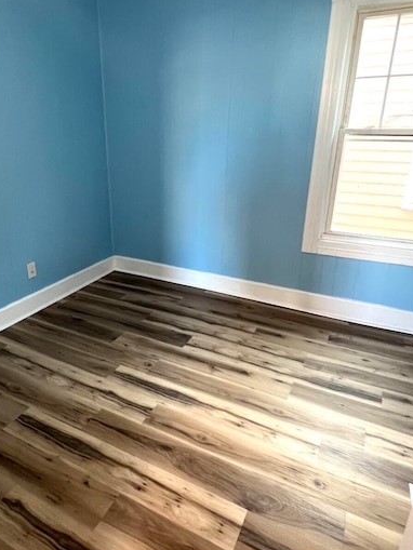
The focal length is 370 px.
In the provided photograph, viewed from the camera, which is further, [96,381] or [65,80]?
[65,80]

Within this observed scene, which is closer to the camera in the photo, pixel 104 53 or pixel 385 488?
pixel 385 488

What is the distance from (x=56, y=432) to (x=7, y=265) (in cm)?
135

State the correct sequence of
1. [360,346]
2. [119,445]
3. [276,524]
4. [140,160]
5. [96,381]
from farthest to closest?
[140,160], [360,346], [96,381], [119,445], [276,524]

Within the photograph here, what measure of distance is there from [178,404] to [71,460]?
22.8 inches

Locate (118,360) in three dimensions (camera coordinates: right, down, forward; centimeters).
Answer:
(-56, 53, 228)

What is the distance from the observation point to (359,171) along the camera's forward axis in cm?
285

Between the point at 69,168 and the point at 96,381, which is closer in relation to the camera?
the point at 96,381

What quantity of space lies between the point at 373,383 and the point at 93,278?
7.91 feet

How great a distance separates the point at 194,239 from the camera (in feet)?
10.5

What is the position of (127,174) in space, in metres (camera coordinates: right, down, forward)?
(-0.74, -0.92, 3.26)

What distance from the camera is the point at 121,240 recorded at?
354cm

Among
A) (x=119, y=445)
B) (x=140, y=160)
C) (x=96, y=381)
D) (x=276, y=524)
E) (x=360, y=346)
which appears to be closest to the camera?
(x=276, y=524)

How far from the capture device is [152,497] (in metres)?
1.47

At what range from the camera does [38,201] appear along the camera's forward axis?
2.66m

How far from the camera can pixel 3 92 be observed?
2.25 meters

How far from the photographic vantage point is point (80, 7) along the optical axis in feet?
8.78

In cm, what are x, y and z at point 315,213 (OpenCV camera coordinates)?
(76, -45, 270)

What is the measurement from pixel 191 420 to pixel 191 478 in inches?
12.3

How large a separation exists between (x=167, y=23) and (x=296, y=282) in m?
2.21

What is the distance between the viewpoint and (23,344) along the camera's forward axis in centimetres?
239

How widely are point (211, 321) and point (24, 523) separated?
5.55 feet

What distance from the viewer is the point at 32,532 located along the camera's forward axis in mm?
1321
